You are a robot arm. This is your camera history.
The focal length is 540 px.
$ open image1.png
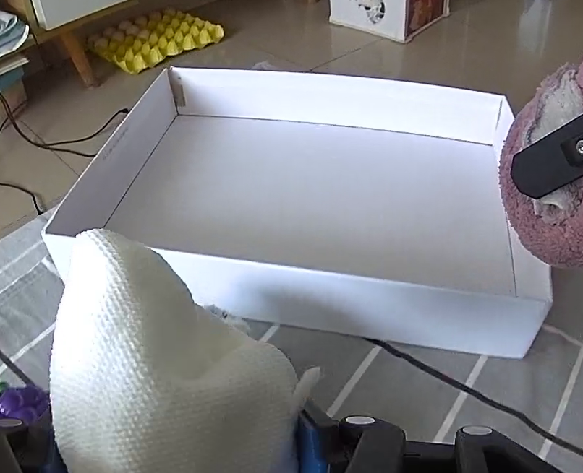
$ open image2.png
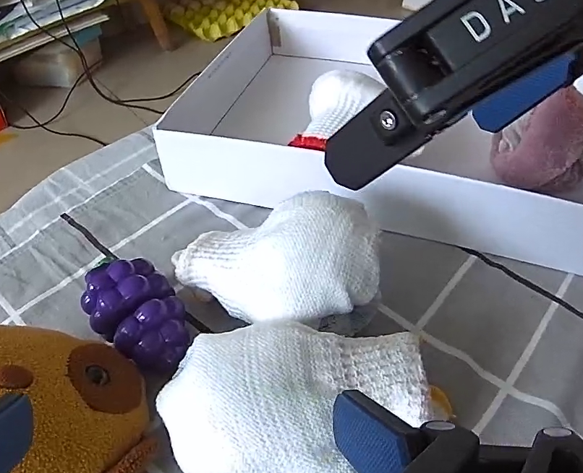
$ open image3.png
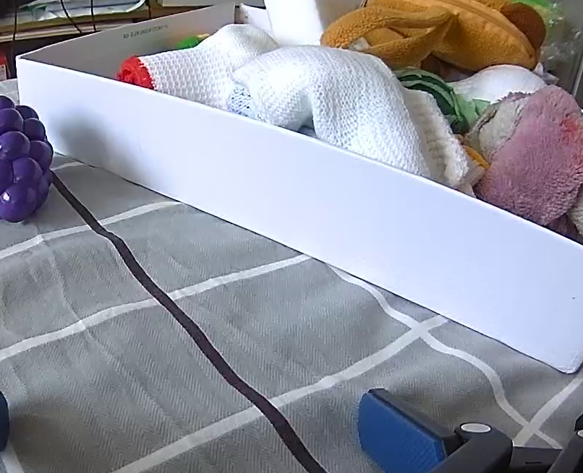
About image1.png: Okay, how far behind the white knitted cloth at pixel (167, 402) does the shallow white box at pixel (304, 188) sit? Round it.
0.26 m.
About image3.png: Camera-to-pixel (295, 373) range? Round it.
0.15 m.
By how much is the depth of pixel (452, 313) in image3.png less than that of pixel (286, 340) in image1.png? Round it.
0.08 m.
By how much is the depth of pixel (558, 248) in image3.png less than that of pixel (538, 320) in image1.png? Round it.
0.08 m.
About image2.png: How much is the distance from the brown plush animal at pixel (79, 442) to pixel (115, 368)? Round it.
0.04 m.
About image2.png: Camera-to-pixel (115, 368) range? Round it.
0.19 m.
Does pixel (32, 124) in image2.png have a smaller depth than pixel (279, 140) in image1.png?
No.
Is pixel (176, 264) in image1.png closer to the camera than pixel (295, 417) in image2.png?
No.
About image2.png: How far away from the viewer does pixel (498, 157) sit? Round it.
0.30 m.
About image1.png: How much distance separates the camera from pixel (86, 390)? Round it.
0.09 m.
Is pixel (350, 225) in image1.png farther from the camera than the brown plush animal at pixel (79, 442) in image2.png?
Yes.
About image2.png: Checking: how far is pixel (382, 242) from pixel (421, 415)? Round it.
0.12 m.
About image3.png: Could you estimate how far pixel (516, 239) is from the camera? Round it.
0.16 m.
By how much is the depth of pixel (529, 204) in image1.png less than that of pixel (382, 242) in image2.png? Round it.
0.08 m.
